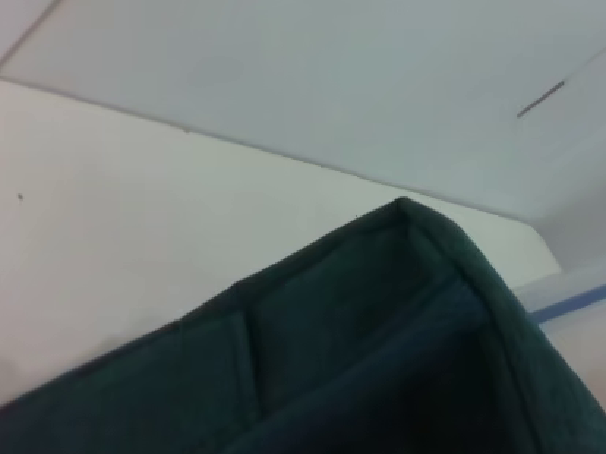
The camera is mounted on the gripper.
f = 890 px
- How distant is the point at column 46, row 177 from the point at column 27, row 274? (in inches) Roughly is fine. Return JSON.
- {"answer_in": 2}
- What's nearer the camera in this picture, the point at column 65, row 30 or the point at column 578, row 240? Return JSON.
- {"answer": "point at column 65, row 30"}
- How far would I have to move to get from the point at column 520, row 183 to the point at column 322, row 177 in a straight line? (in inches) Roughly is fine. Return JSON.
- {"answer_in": 10}
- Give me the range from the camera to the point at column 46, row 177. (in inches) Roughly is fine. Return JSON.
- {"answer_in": 16}
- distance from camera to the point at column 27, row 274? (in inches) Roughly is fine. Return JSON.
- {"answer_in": 15}
